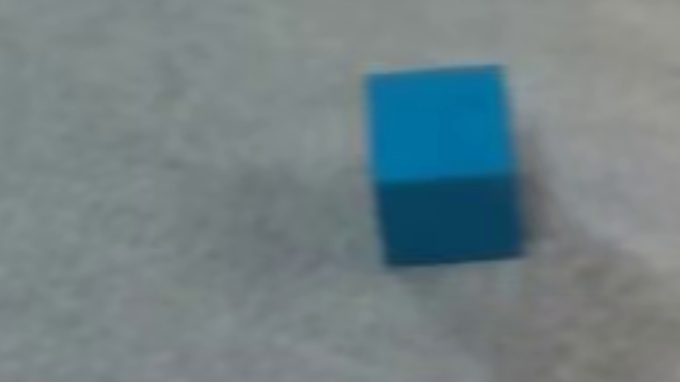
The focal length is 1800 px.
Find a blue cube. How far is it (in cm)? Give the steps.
Position in the image: (444, 182)
Opposite edges: (436, 68), (452, 263)
Span in the image = √((452 - 436)² + (263 - 68)²) = 196 px
True span ≈ 5.5 cm
Depth = focal length × true span / span in the image = 1800 × 5.5 / 196 = 50.5 cm
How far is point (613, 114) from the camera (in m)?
0.545
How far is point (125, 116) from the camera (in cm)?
57.4
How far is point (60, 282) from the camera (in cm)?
53.1
